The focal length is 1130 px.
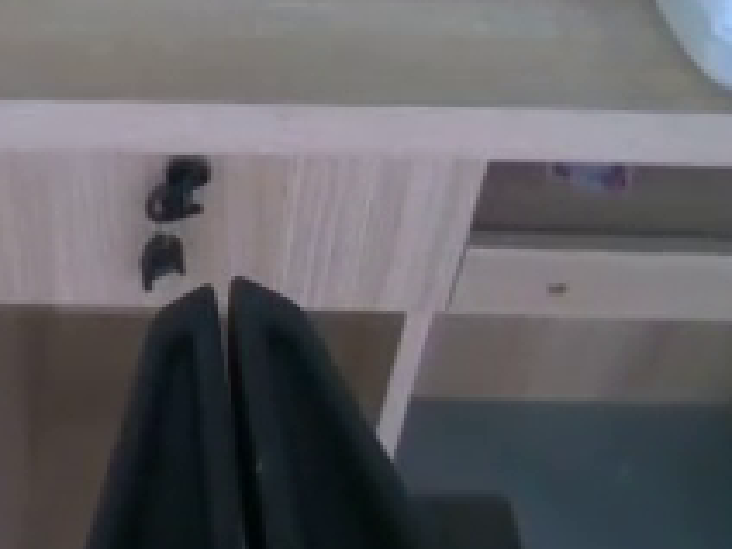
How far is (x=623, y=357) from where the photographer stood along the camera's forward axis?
1406mm

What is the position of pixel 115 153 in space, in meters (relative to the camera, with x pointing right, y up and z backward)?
(-0.127, 0.061, -0.577)

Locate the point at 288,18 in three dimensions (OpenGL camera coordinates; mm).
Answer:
(-43, 133, -621)

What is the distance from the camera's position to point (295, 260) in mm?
652

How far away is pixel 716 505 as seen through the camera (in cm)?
137.3

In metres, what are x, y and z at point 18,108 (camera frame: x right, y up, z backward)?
(-0.166, 0.080, -0.540)

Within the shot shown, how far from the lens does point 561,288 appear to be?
0.698 meters

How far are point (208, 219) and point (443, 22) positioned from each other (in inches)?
6.27

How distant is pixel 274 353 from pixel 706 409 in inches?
56.34

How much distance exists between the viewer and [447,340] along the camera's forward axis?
135.4 cm

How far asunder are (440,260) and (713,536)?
2.650 feet

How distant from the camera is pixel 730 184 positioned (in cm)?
72.3

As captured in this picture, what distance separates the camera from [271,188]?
24.14 inches

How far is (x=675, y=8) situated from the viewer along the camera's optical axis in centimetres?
63.0

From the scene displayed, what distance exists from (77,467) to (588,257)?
0.606m

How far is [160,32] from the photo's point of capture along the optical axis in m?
0.594

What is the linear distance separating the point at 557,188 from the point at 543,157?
99 millimetres
